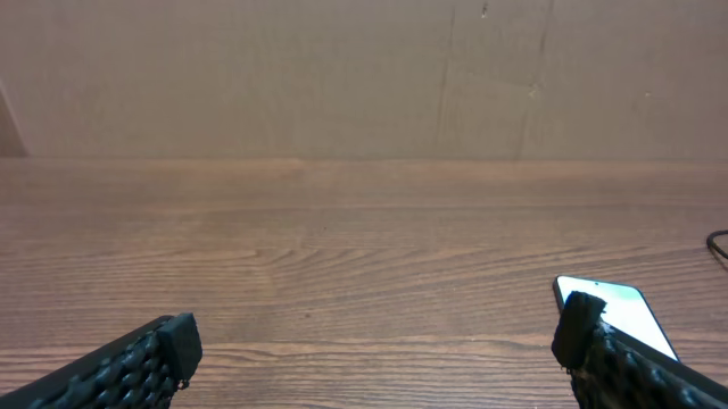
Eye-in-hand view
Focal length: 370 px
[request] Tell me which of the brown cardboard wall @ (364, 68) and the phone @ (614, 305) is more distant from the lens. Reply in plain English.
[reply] That's the brown cardboard wall.
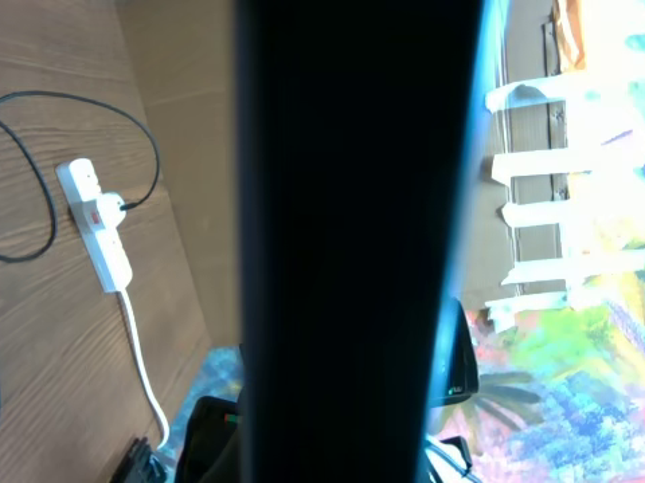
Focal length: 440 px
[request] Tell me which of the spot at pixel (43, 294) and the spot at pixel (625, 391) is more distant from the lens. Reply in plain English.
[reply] That's the spot at pixel (625, 391).
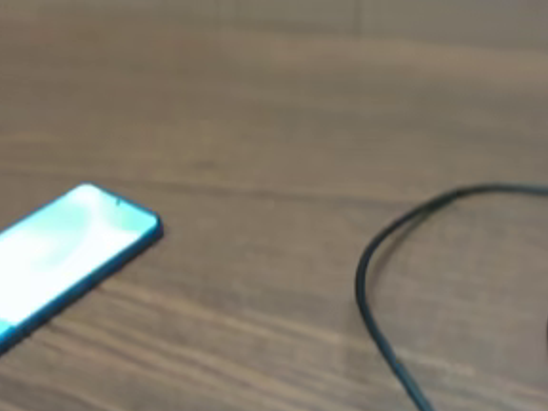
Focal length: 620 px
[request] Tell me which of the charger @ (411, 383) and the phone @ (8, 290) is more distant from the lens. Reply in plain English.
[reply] That's the phone.
